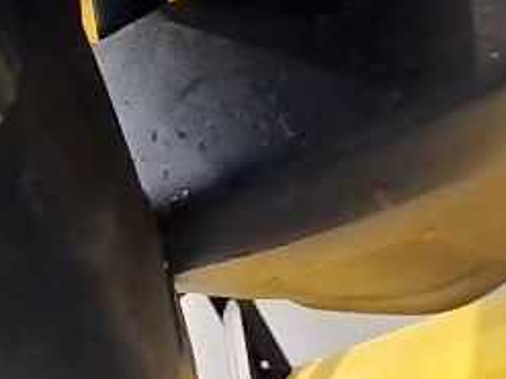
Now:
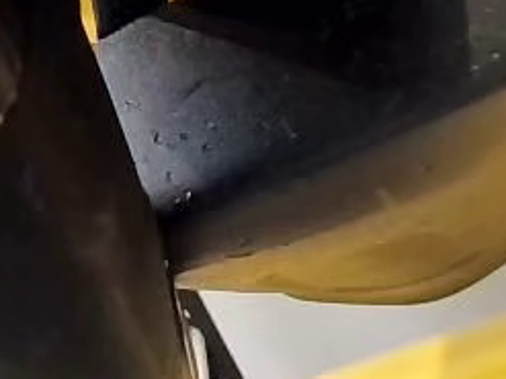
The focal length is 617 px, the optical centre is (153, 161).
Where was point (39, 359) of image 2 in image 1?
on the gripper
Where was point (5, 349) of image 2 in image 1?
on the gripper
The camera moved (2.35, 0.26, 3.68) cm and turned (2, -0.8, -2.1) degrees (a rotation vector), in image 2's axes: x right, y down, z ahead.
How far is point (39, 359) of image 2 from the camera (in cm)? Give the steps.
Match in image 1: it moves with the camera, so can't triangulate
Estimated depth ≈ 7.3 cm
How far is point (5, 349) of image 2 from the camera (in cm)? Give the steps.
Match in image 1: it moves with the camera, so can't triangulate
Estimated depth ≈ 7.2 cm
